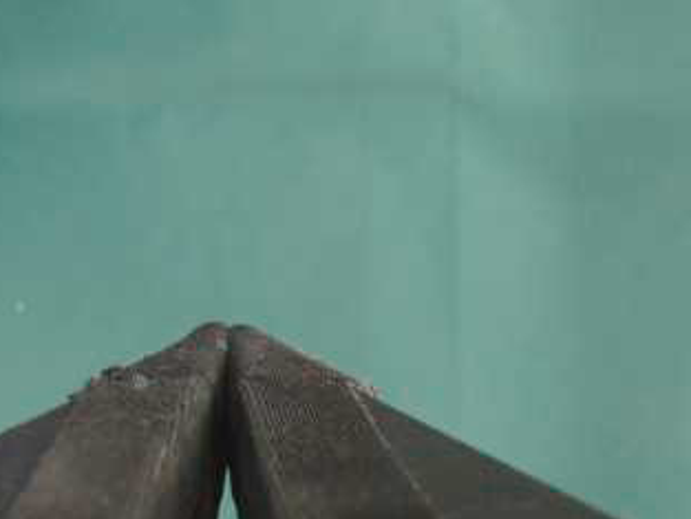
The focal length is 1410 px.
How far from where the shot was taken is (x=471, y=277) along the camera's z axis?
0.451m

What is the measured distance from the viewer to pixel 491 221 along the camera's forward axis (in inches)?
17.73

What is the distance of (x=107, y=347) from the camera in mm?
439

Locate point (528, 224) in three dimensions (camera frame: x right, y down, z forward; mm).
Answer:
(58, -11, 452)

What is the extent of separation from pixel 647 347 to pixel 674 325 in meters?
0.011

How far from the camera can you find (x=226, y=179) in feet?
1.441

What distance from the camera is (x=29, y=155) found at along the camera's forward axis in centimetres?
43.1

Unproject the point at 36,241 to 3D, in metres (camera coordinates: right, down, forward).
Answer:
(-0.096, -0.006, 0.434)

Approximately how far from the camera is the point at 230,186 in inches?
17.31

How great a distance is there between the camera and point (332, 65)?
1.446ft

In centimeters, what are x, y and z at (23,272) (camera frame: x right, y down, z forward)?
(-10.1, 0.4, 43.4)

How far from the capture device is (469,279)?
451mm

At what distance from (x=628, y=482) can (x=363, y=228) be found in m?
0.119

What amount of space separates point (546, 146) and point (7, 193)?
0.169 metres

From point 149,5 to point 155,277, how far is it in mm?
84

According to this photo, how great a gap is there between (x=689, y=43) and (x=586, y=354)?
0.337 feet

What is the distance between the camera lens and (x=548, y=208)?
452 mm

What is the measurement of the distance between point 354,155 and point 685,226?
108 millimetres
